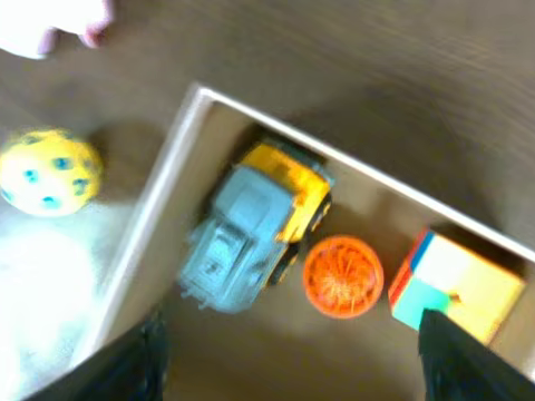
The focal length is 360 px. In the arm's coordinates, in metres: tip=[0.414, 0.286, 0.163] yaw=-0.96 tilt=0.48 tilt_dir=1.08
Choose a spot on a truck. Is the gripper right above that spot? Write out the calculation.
Truck: at (271, 202)
Going straight down, the gripper lands at: (336, 251)
Error right in the image ≈ -0.031 m
Error up in the image ≈ 0.033 m
Image right, in the arm's axes = (cos(yaw), sin(yaw)) = (cos(-0.96), sin(-0.96)) = (0.574, -0.819)
Image up, in the arm's axes = (-sin(yaw), cos(yaw)) = (0.819, 0.574)
Move = error right · image right + error up · image up = -0.031 · (0.574, -0.819) + 0.033 · (0.819, 0.574) = (0.009, 0.044) m
New position = tip + move = (0.414, 0.286) + (0.009, 0.044) = (0.423, 0.330) m
Length of the move = √(0.009² + 0.044²) = 0.045 m
Lined up (within 0.02 m)? 0.045 ≥ 0.02, so no
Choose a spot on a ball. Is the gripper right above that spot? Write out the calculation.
Ball: at (46, 166)
Going straight down, the gripper lands at: (336, 251)
Error right in the image ≈ -0.202 m
Error up in the image ≈ 0.056 m
Image right, in the arm's axes = (cos(yaw), sin(yaw)) = (cos(-0.96), sin(-0.96)) = (0.574, -0.819)
Image up, in the arm's axes = (-sin(yaw), cos(yaw)) = (0.819, 0.574)
Move = error right · image right + error up · image up = -0.202 · (0.574, -0.819) + 0.056 · (0.819, 0.574) = (-0.070, 0.198) m
New position = tip + move = (0.414, 0.286) + (-0.070, 0.198) = (0.344, 0.484) m
Length of the move = √((-0.070)² + 0.198²) = 0.210 m
Lined up (within 0.02 m)? 0.210 ≥ 0.02, so no
